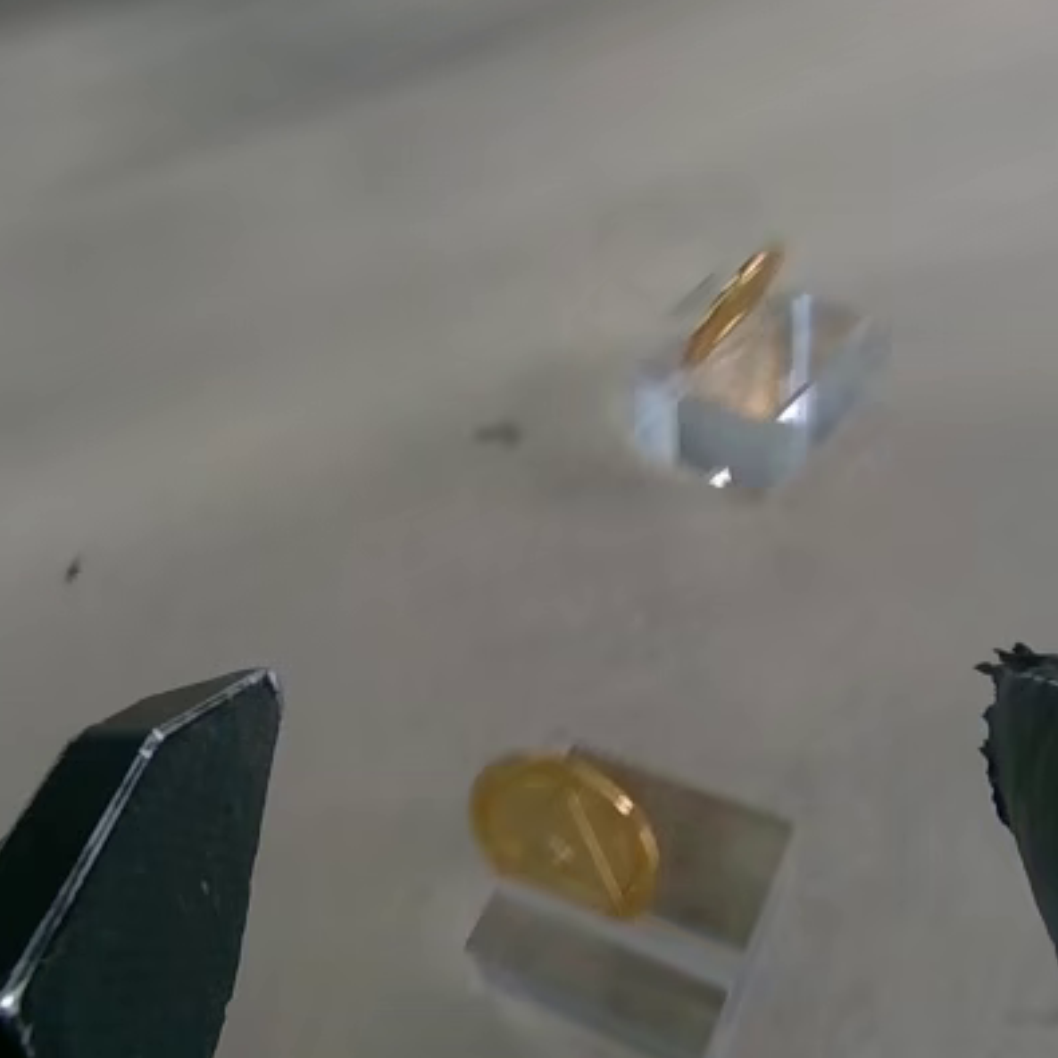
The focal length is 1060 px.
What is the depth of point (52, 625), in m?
0.190
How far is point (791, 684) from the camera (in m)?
0.158
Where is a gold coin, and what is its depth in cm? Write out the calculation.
Pixel: (558, 828)
Endpoints: (473, 792), (656, 861)
Span in the image = √((656 - 473)² + (861 - 792)²) = 196 px
Physical span ≈ 2.4 cm
Depth = focal length · physical span / span in the image = 1060 · 2.4 / 196 = 13.0 cm
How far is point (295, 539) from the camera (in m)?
0.193
